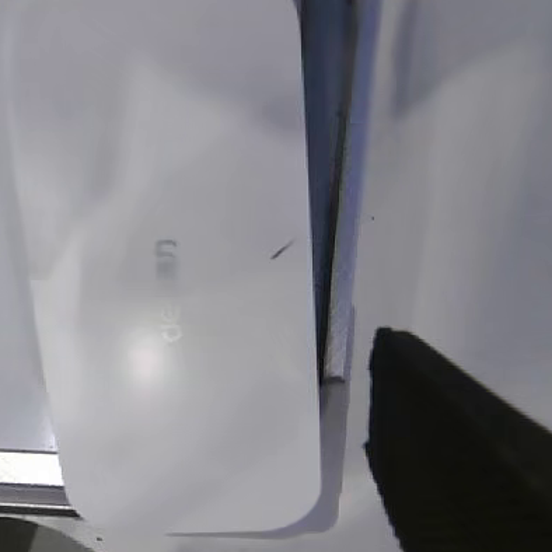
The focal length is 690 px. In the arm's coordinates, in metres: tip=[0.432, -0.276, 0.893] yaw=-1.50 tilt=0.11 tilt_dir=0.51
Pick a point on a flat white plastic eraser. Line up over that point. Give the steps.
Flat white plastic eraser: at (166, 244)
Where the gripper would land: (174, 291)
Error right in the image ≈ -0.002 m
Error up in the image ≈ 0.011 m
Image right, in the arm's axes = (cos(yaw), sin(yaw)) = (cos(-1.50), sin(-1.50)) = (0.071, -0.997)
Image up, in the arm's axes = (-sin(yaw), cos(yaw)) = (0.997, 0.071)
Move = error right × image right + error up × image up = -0.002 × (0.071, -0.997) + 0.011 × (0.997, 0.071) = (0.011, 0.003) m
Target = tip + move = (0.432, -0.276) + (0.011, 0.003) = (0.443, -0.273) m
Distance to move = √(0.011² + 0.003²) = 0.011 m
Lined up before moving (within 0.02 m)? 0.011 < 0.02, so yes
